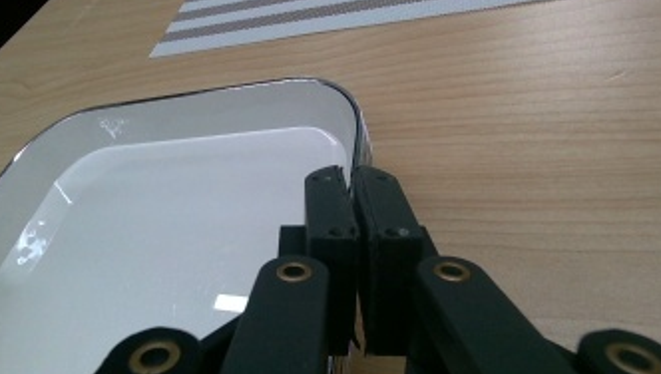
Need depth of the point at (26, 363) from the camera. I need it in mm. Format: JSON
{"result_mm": 148}

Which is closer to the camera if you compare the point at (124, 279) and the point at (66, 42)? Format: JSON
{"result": "point at (124, 279)"}

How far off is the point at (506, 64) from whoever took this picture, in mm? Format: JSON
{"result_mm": 174}

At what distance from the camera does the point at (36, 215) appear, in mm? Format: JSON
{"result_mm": 187}

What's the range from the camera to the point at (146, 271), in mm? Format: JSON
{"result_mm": 160}

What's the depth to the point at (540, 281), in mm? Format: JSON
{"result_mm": 121}

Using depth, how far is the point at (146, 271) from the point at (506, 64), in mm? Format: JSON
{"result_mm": 161}

